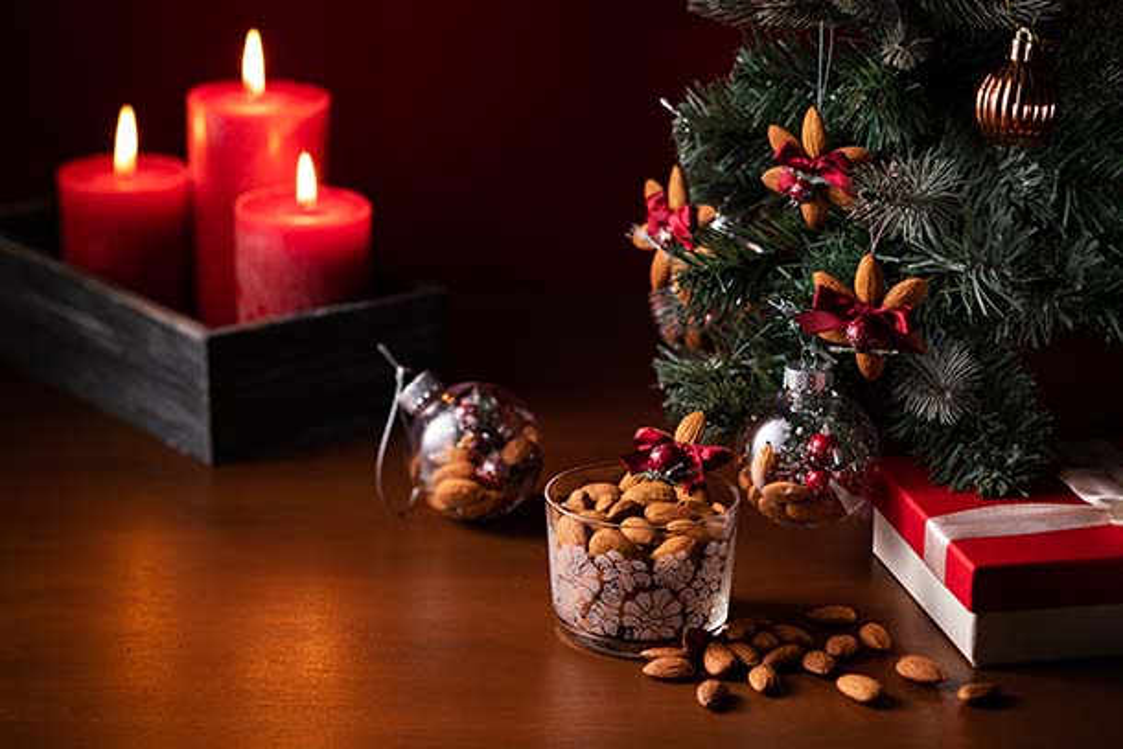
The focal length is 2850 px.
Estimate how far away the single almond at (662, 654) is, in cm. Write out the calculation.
Edges: (639, 655), (684, 650)
Real size ~ 2.1 cm
Size in the image = sqrt((684 - 639)**2 + (655 - 650)**2) = 45 px
Depth = focal length * real size / size in the image = 2850 * 2.1 / 45 = 133.0 cm
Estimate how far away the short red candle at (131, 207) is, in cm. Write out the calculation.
Edges: (129, 104), (131, 290)
Real size ~ 11.0 cm
Size in the image = sqrt((131 - 129)**2 + (290 - 104)**2) = 186 px
Depth = focal length * real size / size in the image = 2850 * 11.0 / 186 = 168.5 cm
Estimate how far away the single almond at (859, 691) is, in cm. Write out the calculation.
Edges: (835, 681), (882, 695)
Real size ~ 2.2 cm
Size in the image = sqrt((882 - 835)**2 + (695 - 681)**2) = 49 px
Depth = focal length * real size / size in the image = 2850 * 2.2 / 49 = 128.0 cm
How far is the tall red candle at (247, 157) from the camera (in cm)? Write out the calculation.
Edges: (252, 28), (208, 324)
Real size ~ 17.7 cm
Size in the image = sqrt((252 - 208)**2 + (324 - 28)**2) = 299 px
Depth = focal length * real size / size in the image = 2850 * 17.7 / 299 = 168.7 cm
